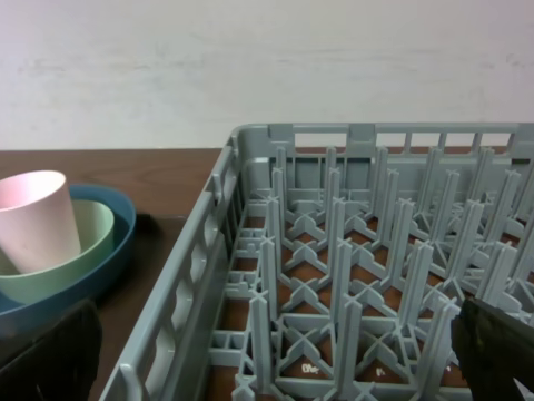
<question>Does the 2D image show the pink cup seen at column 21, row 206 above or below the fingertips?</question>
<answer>Above.</answer>
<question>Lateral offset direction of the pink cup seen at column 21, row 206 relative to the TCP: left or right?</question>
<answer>Left.</answer>
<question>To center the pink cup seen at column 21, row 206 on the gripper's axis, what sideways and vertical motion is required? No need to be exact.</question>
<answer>Left 8 in; down 2 in.</answer>
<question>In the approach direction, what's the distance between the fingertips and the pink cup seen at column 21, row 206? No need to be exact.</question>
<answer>7 in.</answer>
